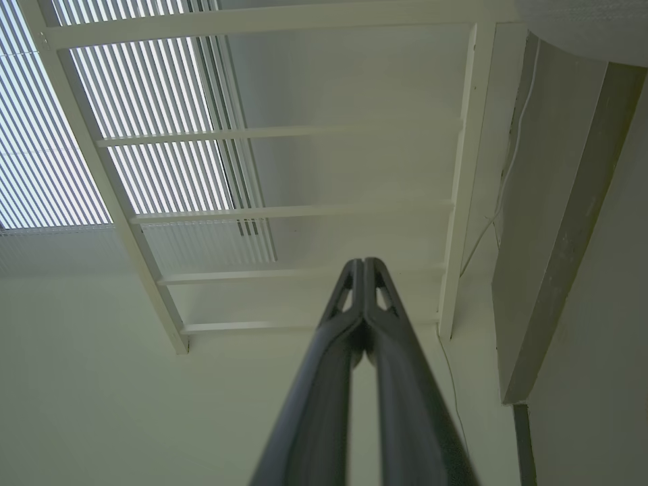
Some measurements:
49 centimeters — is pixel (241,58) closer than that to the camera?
Nope

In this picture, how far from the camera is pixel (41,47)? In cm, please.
65.9

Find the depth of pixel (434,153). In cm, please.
94.2

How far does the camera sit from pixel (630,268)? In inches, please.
20.7

